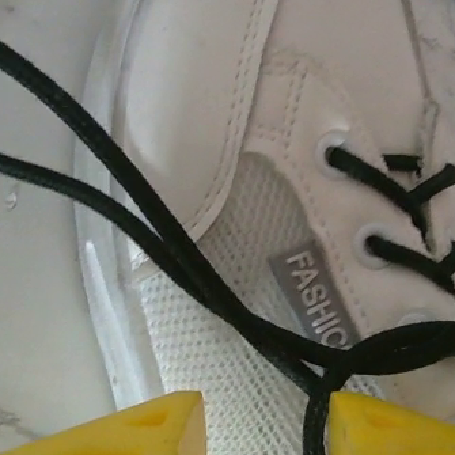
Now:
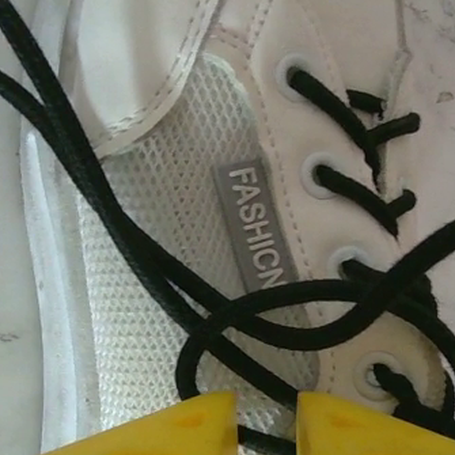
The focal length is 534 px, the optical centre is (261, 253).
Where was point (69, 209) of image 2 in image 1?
[136, 313]
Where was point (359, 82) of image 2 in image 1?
[393, 145]
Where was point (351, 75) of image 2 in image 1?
[385, 141]
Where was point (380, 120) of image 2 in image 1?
[419, 178]
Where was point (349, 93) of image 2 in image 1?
[386, 158]
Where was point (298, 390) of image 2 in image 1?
moved
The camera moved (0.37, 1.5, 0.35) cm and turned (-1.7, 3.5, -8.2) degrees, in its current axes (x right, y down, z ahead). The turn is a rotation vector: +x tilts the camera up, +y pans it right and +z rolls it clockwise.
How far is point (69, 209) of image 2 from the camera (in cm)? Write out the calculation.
In image 1: (136, 313)
Lens distortion: small
With the camera's turn undone = (136, 313) rotated by (1.7, -3.5, 8.2) degrees = (95, 277)
Disparity in y = 277 - 209 = 68 px
Pixels from centre = 277 - 253 = 24 px
Depth = (focal length * move down - pixels from centre * move ahead) / disparity = (534 * 1.5 - 24 * 0.35) / 68 = (801 - 8.4) / 68 = 792.6 / 68 = 11.7 cm
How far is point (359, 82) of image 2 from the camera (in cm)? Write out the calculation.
In image 1: (393, 145)
Lens distortion: small
With the camera's turn undone = (393, 145) rotated by (1.7, -3.5, 8.2) degrees = (375, 148)
Disparity in y = 148 - 82 = 66 px
Pixels from centre = 148 - 253 = -105 px
Depth = (focal length * move down - pixels from centre * move ahead) / disparity = (534 * 1.5 - (-105) * 0.35) / 66 = (801 - (-36.75)) / 66 = 837.75 / 66 = 12.7 cm
